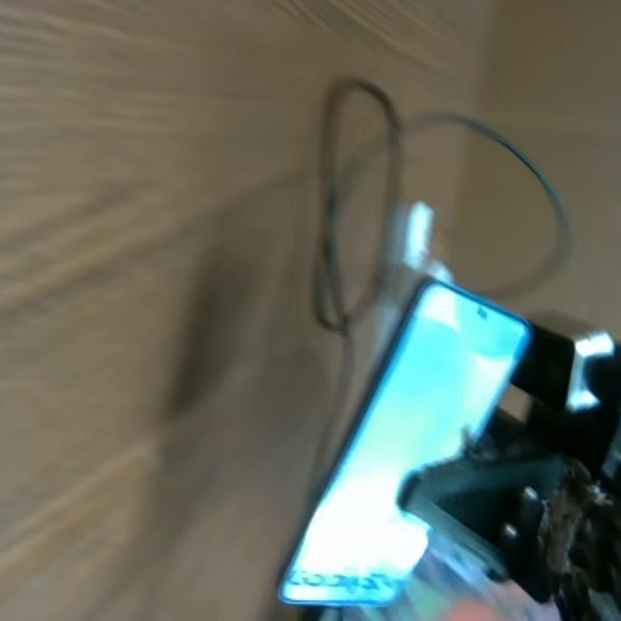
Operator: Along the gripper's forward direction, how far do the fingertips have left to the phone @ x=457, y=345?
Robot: Approx. 0.155 metres.
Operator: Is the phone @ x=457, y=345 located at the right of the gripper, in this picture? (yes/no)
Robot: yes
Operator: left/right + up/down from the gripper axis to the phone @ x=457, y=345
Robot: Right 0.104 metres and down 0.056 metres.
